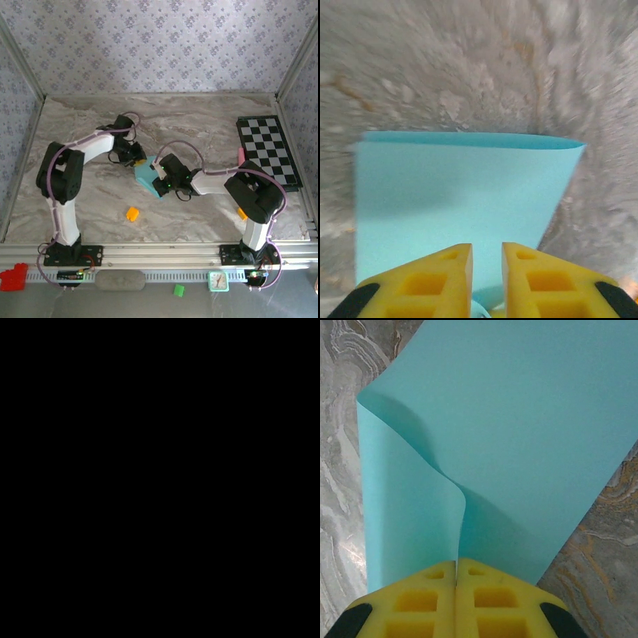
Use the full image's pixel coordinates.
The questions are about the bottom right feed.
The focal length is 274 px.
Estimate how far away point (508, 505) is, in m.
0.094
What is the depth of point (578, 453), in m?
0.092
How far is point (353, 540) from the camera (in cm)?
11.0
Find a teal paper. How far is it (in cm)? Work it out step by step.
Pixel: (521, 408)
Opposite edges: (360, 447), (631, 447)
Size in the image = 631 - 360 = 271 px
Physical size ≈ 10.2 cm
Depth = focal length · physical size / size in the image = 274 · 10.2 / 271 = 10.3 cm
